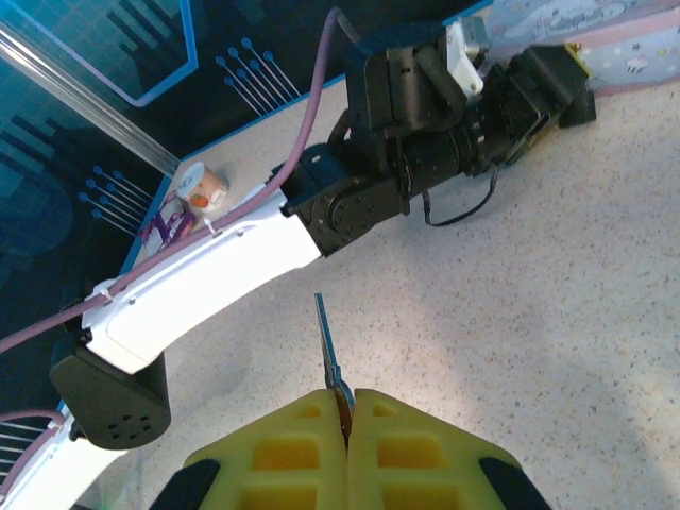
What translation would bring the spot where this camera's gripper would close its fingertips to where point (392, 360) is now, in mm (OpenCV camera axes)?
(47, 62, 302)

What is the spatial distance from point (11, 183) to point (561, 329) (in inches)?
36.90

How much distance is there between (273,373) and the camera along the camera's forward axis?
47.8 centimetres

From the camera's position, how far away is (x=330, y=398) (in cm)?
8.5

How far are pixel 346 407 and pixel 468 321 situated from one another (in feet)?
1.02

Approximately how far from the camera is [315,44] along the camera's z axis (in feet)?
2.39

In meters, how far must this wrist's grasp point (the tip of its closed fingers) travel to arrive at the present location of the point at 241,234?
0.21

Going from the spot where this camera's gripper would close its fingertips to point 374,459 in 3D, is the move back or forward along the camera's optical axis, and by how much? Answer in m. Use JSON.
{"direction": "back", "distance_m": 0.029}

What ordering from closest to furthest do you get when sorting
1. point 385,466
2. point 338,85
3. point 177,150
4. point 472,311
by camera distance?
point 385,466
point 472,311
point 338,85
point 177,150

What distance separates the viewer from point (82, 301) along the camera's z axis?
30.3cm

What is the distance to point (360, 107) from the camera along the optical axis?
0.949 ft

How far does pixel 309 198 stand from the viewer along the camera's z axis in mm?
285

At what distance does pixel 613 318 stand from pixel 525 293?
6.7 centimetres

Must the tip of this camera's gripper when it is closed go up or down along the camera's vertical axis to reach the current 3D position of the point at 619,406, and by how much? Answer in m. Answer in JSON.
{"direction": "down", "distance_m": 0.064}

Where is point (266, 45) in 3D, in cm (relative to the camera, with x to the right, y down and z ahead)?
(-13.5, -38.5, 74.3)

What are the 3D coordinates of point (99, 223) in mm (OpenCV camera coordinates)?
(-525, -77, 895)

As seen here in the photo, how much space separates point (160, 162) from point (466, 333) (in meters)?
0.91

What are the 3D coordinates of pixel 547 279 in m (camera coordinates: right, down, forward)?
(0.173, 0.017, 0.346)

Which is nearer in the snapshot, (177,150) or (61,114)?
(61,114)

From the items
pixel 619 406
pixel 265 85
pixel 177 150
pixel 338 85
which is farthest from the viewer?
pixel 177 150

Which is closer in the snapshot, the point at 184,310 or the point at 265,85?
the point at 184,310

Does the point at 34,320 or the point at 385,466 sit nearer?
the point at 385,466

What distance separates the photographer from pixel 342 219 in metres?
0.30

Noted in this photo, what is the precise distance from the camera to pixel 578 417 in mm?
286

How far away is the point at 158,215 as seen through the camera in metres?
0.83

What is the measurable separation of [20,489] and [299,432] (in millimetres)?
424

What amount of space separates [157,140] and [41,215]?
0.31 metres
